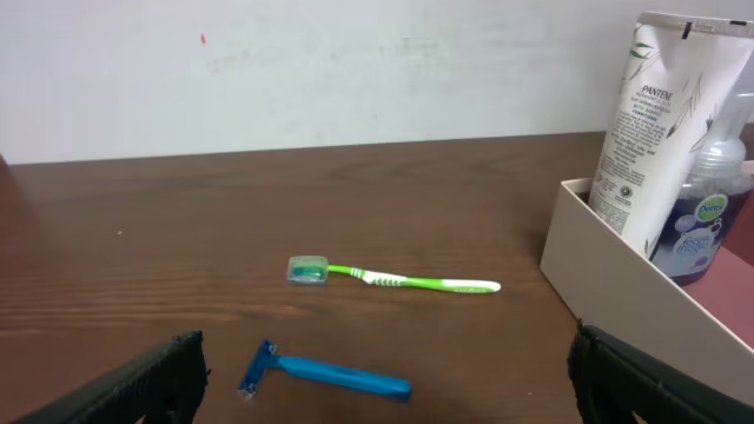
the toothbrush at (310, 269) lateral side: Left.
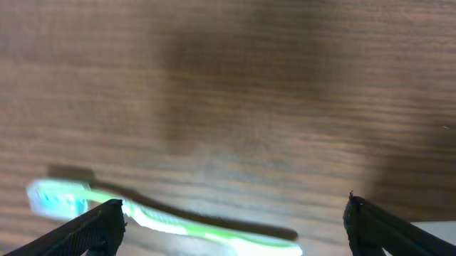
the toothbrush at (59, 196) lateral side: Left.
